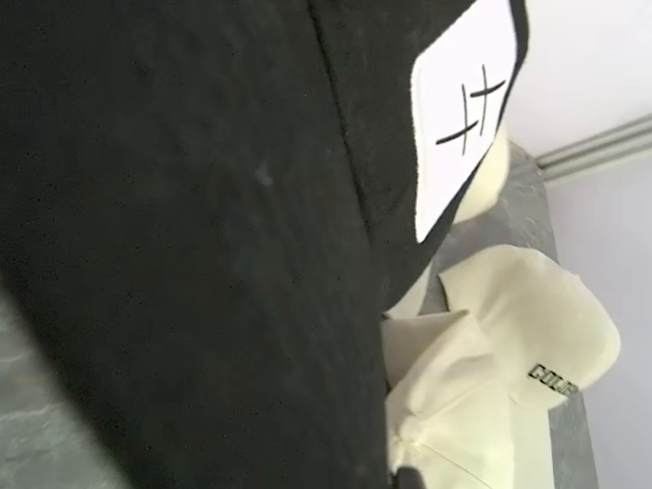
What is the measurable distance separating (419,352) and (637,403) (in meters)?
0.450

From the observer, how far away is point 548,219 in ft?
2.330

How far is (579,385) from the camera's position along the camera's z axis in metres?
0.485

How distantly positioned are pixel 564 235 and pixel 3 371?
0.702 m

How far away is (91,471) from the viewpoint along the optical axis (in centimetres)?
23.5

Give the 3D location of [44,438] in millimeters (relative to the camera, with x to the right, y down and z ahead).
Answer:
(-114, 73, 224)

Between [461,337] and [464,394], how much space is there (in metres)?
0.034

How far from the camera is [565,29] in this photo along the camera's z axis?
1.652 feet

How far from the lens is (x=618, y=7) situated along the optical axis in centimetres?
47.7

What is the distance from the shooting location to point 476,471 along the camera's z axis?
0.292 m

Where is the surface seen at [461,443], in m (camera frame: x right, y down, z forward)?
(0.078, 0.105, 0.296)

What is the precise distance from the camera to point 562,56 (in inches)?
21.31

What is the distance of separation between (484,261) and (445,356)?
0.569 ft

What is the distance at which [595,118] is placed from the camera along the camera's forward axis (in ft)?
2.187

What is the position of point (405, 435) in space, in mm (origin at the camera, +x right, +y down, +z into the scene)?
(45, 98, 290)

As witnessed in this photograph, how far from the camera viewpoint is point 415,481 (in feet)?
0.253

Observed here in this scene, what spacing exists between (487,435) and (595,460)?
0.444m

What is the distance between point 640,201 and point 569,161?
11.0cm
